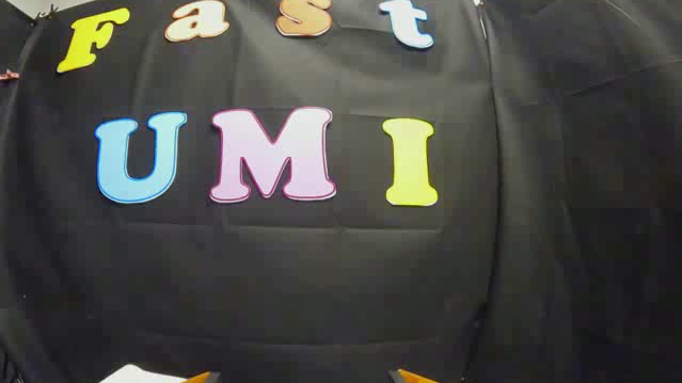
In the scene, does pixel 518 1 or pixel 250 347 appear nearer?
pixel 250 347

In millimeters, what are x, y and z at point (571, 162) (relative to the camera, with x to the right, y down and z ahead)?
(665, -116, 853)

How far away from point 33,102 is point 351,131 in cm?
115.6

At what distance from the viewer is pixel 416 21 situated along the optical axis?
121.6 cm

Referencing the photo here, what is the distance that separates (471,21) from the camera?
4.146 ft

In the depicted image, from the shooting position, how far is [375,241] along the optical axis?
3.080 feet

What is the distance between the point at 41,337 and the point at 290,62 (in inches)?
52.23

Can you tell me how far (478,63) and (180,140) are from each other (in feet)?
3.62

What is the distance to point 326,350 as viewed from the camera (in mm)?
862

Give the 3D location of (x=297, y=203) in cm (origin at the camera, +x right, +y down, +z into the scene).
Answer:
(-11.5, 3.5, 91.9)

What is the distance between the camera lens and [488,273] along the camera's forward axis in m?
1.02

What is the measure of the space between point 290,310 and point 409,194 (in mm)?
496

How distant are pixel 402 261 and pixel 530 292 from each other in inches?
16.45

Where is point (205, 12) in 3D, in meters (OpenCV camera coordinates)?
(-0.469, -0.778, 1.065)

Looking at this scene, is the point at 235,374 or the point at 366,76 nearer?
the point at 235,374

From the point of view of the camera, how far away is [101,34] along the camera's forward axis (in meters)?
0.98

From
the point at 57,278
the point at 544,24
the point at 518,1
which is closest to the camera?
the point at 57,278

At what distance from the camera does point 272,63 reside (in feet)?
3.40

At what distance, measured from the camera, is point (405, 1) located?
1239 millimetres

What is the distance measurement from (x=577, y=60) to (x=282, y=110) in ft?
3.06

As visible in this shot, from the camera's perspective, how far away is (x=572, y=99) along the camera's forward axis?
85.3 cm

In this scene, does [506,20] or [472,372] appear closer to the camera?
[472,372]

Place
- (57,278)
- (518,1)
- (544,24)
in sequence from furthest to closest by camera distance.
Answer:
(518,1) > (544,24) > (57,278)
